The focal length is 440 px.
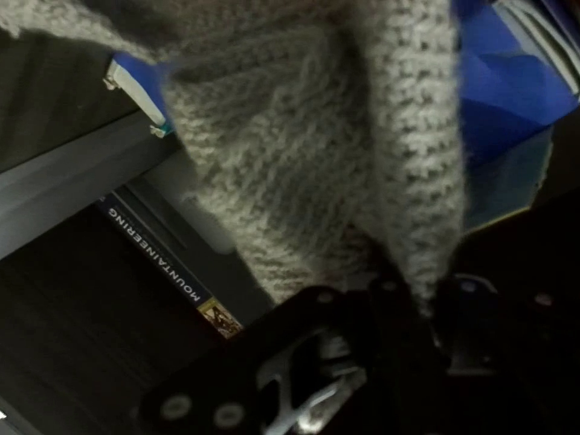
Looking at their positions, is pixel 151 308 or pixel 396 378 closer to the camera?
pixel 396 378

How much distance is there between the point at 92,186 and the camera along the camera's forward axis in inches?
15.48

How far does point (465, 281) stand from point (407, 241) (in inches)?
0.80

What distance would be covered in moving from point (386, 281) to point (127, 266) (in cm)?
42.9

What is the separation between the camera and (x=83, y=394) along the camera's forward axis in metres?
0.425

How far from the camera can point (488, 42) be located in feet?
0.569

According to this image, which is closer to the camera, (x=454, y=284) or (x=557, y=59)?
(x=454, y=284)

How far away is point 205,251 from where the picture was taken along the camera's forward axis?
466mm

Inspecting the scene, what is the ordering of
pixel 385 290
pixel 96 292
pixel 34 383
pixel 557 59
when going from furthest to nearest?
pixel 96 292, pixel 34 383, pixel 557 59, pixel 385 290

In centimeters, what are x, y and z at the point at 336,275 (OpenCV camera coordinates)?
(1.7, 2.1, 15.6)

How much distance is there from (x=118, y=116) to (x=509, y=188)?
0.997 feet

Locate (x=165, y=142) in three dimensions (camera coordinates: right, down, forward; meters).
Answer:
(-0.126, -0.076, 0.461)

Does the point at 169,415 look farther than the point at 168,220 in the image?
No

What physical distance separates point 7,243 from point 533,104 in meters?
0.354

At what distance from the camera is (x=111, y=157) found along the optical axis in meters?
0.395

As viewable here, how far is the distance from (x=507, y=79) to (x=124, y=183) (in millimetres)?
356

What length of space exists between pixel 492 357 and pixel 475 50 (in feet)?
0.440

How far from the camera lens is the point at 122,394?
1.453ft

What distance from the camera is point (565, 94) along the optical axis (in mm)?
174

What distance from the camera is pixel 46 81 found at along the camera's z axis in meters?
0.251

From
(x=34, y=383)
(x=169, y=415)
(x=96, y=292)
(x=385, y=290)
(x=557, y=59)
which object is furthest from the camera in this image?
(x=96, y=292)

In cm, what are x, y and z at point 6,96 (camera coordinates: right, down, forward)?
(-14.3, -6.1, 23.6)

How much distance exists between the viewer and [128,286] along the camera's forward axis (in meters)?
0.494
